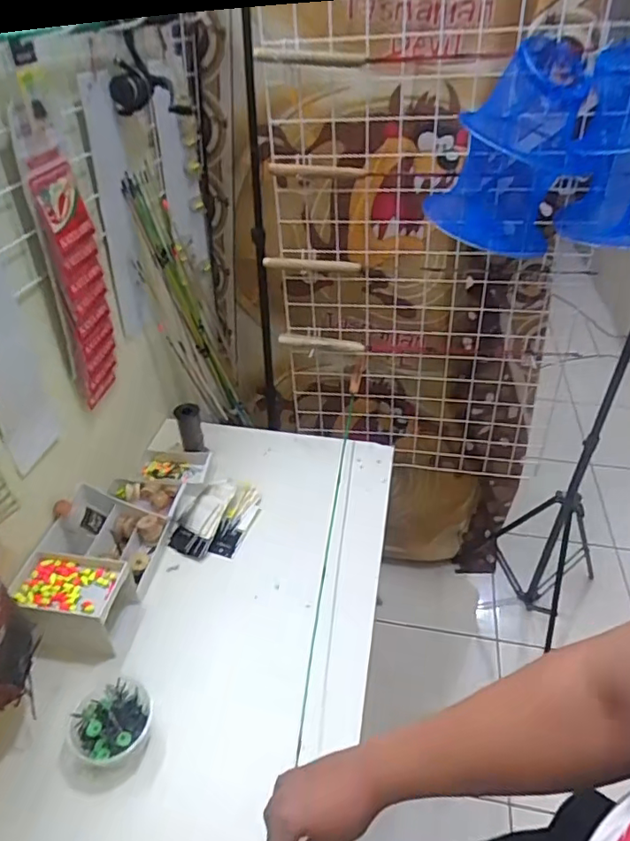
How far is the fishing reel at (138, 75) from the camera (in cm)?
84.1
